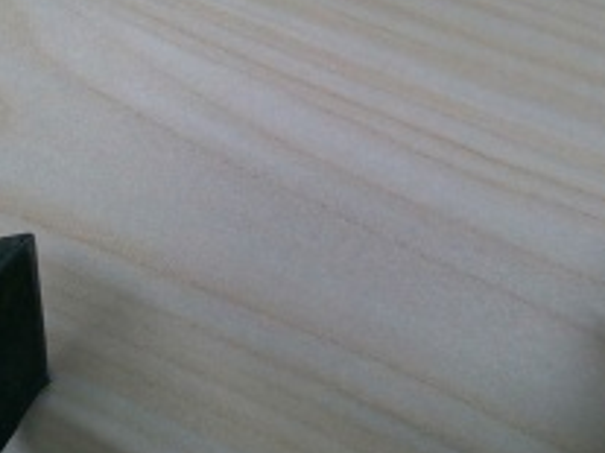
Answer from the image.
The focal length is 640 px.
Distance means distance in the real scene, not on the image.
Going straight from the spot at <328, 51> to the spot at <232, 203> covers 3.8 cm.
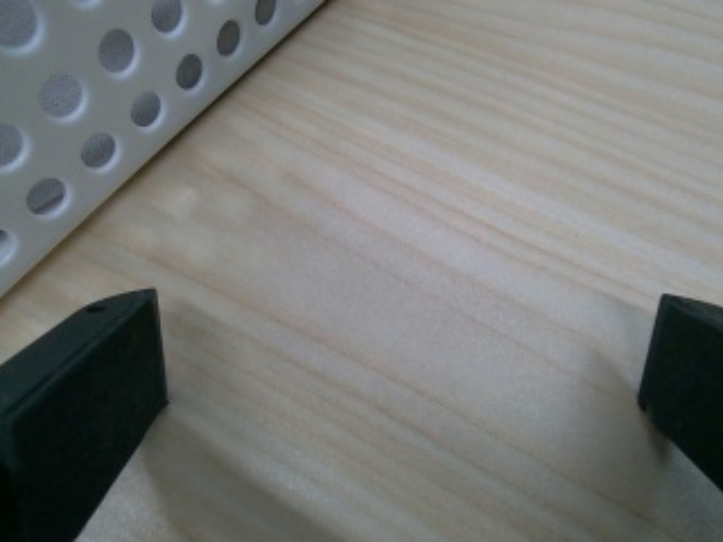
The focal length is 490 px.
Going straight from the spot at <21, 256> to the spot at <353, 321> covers 7.7 cm.
